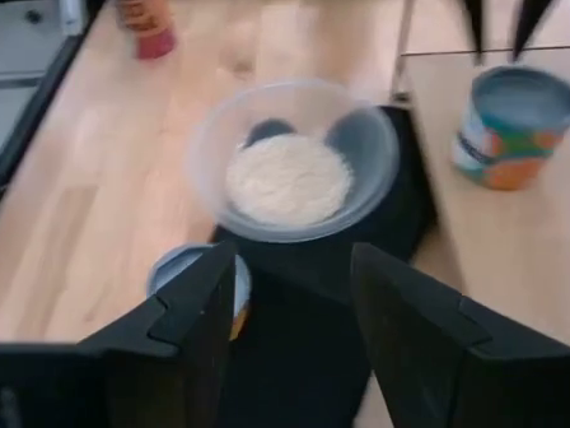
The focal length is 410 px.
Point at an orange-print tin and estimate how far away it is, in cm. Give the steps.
Pixel: (526, 102)
Endpoints: (495, 189), (537, 69)
Size in pixels = √((537 - 495)² + (189 - 69)²) = 127 px
Actual size ≈ 8.3 cm
Distance from the camera = focal length · actual size / size in pixels = 410 · 8.3 / 127 = 26.8 cm
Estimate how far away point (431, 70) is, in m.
0.38
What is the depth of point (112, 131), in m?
0.44
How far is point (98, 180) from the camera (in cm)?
39.7
